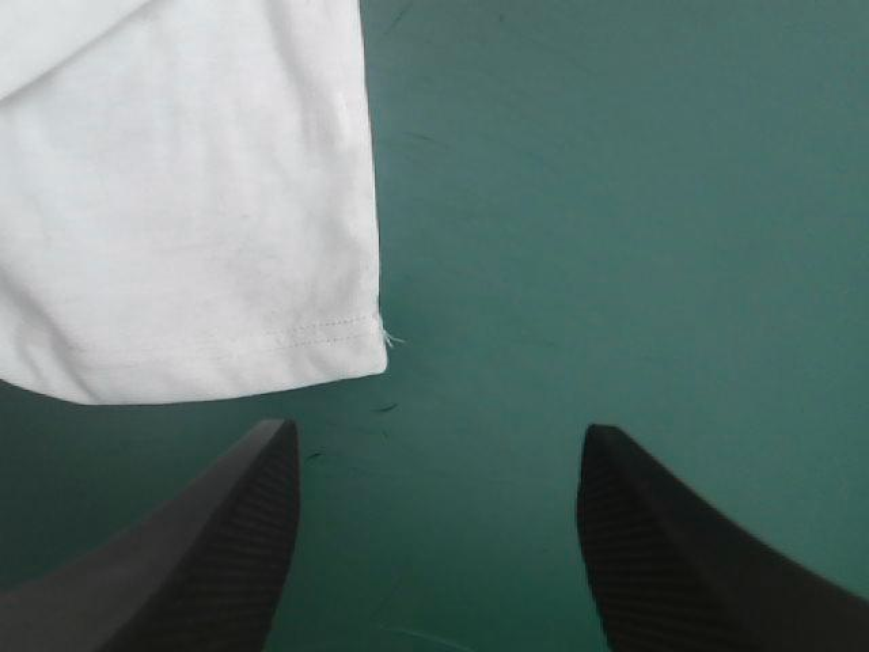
### How far in the gripper's pointing direction does the white short-sleeved cloth T-shirt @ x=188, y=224 lie beyond the fingertips? (in inches)
about 4.6 in

### What lateral offset separates the white short-sleeved cloth T-shirt from the gripper's fingertips? (in inches)
3.3 in left

